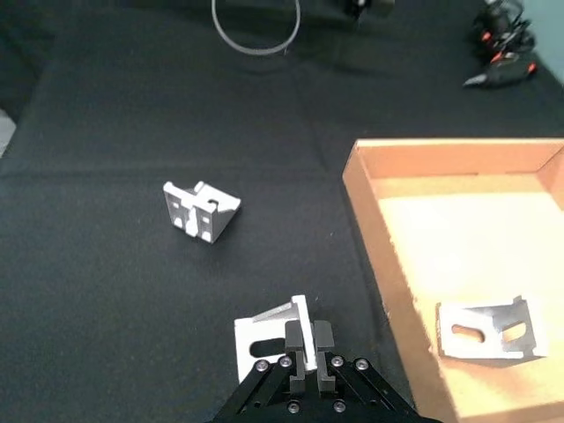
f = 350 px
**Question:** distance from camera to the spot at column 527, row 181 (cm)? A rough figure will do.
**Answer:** 32 cm.

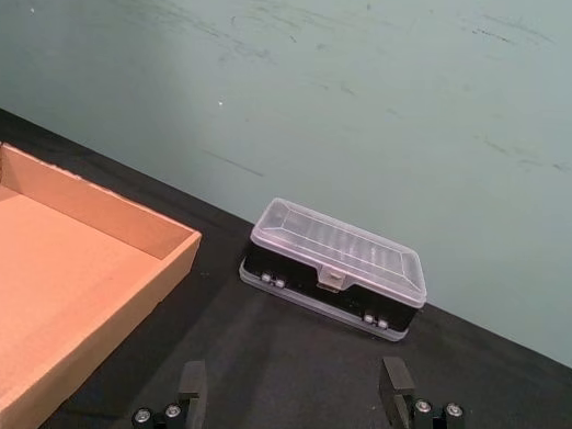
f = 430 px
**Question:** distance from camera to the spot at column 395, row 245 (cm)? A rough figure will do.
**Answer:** 43 cm.

